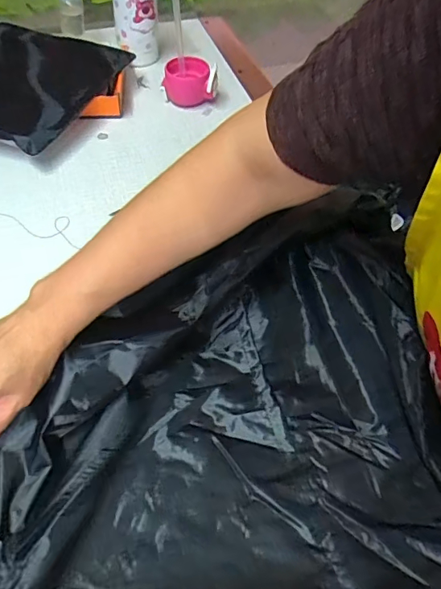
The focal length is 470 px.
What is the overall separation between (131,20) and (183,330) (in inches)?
22.19

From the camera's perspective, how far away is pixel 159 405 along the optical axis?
1.355 feet

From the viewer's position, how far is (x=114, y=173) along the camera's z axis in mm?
593

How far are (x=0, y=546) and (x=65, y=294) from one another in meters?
0.178

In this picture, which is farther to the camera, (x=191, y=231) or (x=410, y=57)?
(x=191, y=231)

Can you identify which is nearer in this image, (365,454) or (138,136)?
(365,454)

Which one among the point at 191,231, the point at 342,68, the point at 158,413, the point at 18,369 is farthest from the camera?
the point at 158,413

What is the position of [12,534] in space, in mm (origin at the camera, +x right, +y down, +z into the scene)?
(-146, 168, 328)

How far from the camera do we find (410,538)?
366mm

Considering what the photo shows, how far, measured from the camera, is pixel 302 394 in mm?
426

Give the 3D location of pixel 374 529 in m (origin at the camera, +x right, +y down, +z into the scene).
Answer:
(0.111, 0.172, 0.367)

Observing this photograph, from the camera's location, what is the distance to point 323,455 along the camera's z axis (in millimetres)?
394

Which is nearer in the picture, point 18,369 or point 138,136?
point 18,369

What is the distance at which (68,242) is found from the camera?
523 millimetres

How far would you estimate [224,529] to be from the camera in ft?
1.183

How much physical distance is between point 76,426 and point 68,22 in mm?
690

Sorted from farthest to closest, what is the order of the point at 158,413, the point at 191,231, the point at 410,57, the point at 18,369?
the point at 158,413 > the point at 191,231 > the point at 18,369 > the point at 410,57

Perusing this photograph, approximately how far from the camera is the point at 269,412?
1.332 feet

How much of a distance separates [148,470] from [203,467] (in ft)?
0.143

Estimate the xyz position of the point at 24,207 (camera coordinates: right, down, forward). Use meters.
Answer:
(-0.234, -0.104, 0.534)

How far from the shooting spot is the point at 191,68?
2.278ft

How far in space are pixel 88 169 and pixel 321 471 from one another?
444 mm

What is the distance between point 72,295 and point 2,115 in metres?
0.509
